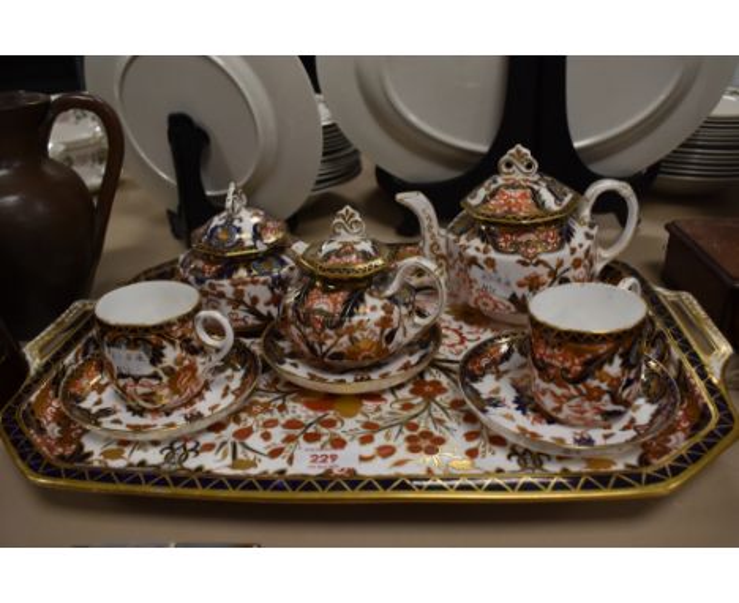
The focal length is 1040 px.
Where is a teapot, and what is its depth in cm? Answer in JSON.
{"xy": [520, 237], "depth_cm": 61.9}
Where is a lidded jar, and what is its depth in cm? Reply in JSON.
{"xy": [356, 299], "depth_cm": 56.5}
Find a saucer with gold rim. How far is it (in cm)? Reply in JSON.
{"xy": [543, 433], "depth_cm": 53.5}
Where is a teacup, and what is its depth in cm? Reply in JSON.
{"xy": [588, 351], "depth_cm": 52.0}
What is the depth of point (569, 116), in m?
0.738
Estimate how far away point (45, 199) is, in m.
0.639
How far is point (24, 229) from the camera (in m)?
0.633
